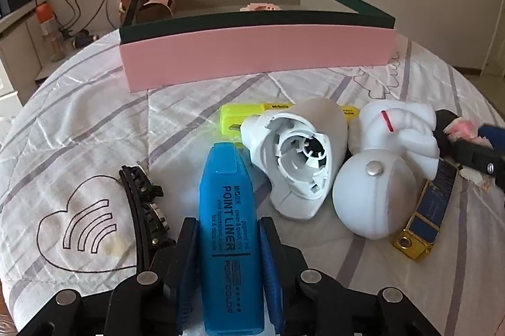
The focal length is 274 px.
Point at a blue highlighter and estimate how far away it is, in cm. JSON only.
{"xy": [230, 240], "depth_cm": 10.5}
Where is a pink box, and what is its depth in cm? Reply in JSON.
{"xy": [259, 60], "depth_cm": 22.6}
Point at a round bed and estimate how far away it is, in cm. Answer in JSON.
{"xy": [64, 113], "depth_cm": 19.6}
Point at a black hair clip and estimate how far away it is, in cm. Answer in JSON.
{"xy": [141, 203], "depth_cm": 12.9}
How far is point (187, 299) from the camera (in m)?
0.081
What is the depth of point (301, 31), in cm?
21.5
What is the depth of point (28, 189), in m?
0.141
